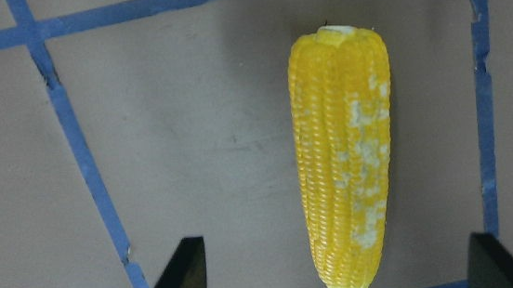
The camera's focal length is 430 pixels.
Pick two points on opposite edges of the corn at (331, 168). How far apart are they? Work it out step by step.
True size ~ 4.6 cm
Opposite edges: (297, 168), (387, 168)
Size in pixels = 387 - 297 = 90 px
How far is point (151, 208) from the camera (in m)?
0.27
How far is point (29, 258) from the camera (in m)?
0.28
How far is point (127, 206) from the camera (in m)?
0.27
